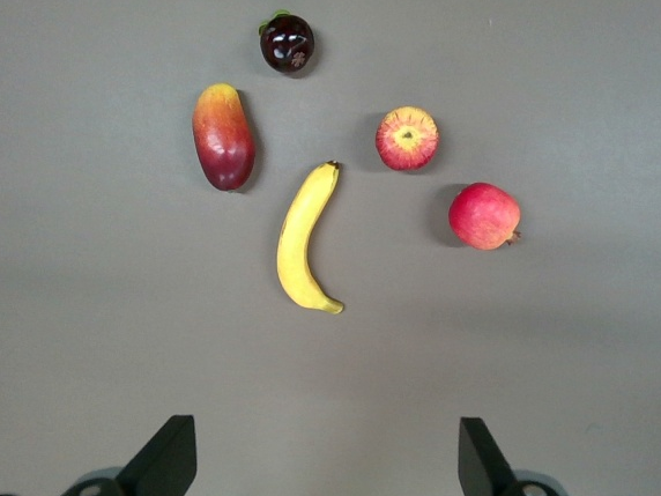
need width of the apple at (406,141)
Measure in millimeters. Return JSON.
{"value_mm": 68}
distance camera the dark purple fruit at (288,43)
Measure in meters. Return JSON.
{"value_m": 0.485}
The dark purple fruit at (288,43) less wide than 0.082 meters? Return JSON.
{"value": true}
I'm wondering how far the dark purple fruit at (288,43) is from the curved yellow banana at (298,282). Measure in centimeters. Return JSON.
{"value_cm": 27.1}
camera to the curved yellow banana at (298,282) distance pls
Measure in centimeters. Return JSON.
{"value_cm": 55.5}
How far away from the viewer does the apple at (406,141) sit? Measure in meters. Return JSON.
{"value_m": 0.485}
